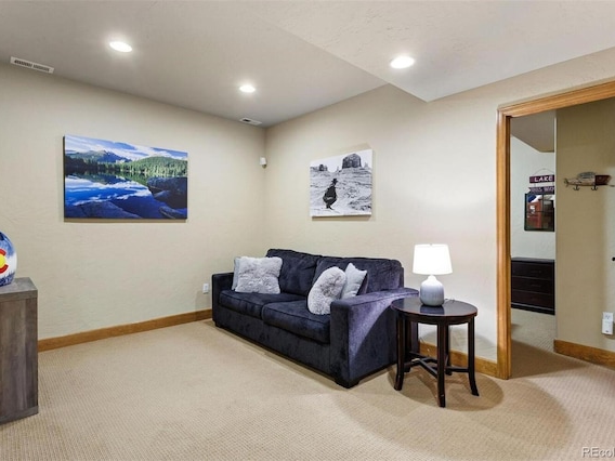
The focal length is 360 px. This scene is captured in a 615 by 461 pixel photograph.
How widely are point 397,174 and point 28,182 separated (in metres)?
3.47

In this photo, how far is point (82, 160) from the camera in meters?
3.54

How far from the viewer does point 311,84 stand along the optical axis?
357 centimetres

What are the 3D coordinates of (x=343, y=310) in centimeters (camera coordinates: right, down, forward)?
(26, 58, 259)

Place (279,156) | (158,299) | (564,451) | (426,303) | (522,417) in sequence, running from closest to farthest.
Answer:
(564,451) < (522,417) < (426,303) < (158,299) < (279,156)

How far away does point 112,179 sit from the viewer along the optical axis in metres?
3.75

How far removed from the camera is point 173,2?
7.34 ft

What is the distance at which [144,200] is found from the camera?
3992 millimetres

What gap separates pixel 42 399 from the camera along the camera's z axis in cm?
241

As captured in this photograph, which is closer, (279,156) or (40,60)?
(40,60)

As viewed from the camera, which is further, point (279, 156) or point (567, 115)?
point (279, 156)

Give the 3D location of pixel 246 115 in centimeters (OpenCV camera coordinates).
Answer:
(-78, -148, 455)

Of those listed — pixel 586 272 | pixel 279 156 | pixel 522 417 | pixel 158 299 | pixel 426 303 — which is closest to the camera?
pixel 522 417

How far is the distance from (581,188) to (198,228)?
13.3 ft

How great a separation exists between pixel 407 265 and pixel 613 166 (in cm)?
193

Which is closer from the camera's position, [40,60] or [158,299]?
[40,60]

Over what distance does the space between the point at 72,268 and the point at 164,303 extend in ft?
3.39

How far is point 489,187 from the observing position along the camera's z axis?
2.85 meters

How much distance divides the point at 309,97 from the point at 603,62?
8.29 feet

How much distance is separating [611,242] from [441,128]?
1761mm

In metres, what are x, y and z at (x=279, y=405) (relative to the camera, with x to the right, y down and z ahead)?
(-0.18, 1.16, 2.35)

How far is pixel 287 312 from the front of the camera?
3124mm

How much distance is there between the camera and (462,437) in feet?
6.52
